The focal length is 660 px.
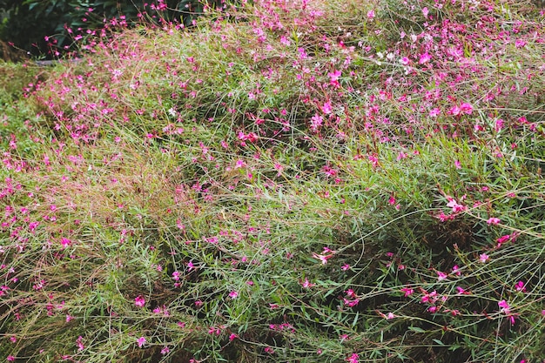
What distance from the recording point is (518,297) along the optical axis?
2.15 m

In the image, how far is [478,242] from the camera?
89.7 inches

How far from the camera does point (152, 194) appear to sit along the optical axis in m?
3.02

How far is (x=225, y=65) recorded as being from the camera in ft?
13.2

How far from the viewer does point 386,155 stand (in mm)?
2654

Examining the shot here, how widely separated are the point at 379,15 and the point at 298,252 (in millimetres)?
1977

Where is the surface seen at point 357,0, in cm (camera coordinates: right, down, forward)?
(53, -113, 413)

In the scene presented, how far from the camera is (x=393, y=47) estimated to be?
379 cm

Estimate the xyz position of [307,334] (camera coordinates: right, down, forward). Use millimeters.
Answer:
(126, 546, 2350)

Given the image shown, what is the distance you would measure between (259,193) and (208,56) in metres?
1.54

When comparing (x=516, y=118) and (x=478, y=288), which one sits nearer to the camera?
(x=478, y=288)

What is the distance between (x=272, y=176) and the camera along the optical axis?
3254mm

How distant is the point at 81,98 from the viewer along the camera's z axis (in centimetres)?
433

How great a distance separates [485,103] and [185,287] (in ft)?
4.90

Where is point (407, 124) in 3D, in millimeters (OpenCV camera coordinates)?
(591, -247, 2881)

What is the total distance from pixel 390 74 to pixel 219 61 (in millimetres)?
1073

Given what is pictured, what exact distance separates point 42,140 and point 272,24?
62.1 inches

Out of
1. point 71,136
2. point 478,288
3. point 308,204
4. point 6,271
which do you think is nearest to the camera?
point 478,288

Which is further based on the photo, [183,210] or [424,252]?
[183,210]

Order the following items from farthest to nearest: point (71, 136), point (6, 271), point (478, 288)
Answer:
1. point (71, 136)
2. point (6, 271)
3. point (478, 288)

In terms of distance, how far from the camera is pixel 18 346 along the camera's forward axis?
284cm

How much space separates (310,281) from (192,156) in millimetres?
1217

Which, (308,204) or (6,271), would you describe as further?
(6,271)
